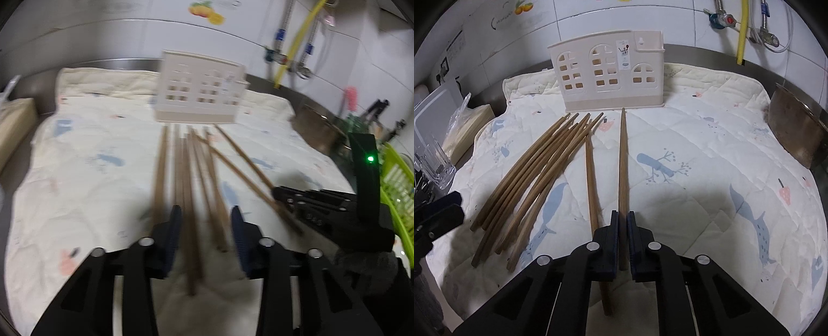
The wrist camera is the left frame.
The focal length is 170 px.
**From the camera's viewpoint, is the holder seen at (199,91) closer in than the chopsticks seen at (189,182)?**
no

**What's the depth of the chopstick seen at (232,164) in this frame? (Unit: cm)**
26.0 centimeters

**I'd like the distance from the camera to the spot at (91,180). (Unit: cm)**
17.5 centimeters

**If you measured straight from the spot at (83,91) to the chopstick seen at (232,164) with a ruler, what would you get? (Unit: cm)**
37.0 centimeters

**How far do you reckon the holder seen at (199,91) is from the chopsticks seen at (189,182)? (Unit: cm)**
18.6 centimeters

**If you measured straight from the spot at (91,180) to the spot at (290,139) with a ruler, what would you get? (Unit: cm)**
46.6 centimeters

